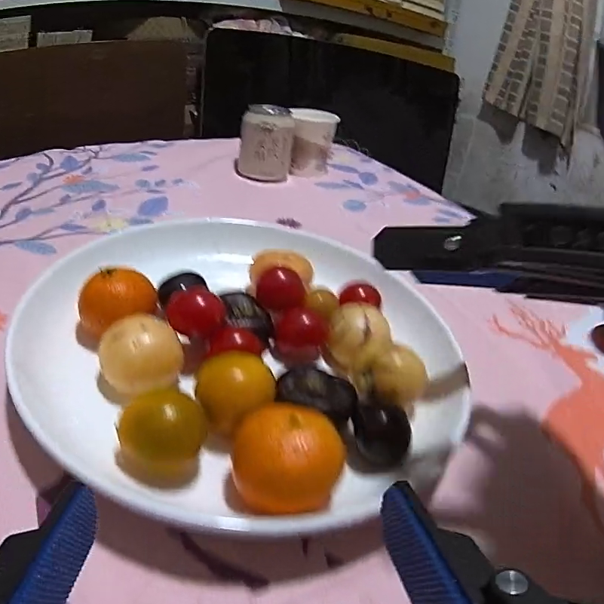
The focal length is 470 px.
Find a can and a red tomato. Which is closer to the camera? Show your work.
Can: pixel (267, 127), depth ~ 49.6 cm
Red tomato: pixel (196, 311), depth ~ 23.8 cm
Compare the depths: 23.8 < 49.6
Closer: red tomato
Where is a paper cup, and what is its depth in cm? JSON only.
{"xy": [313, 124], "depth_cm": 52.1}
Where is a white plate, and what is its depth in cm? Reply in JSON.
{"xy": [65, 413], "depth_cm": 21.6}
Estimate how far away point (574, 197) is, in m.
1.179
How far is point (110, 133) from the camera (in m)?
1.192
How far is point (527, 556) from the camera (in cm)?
18.9
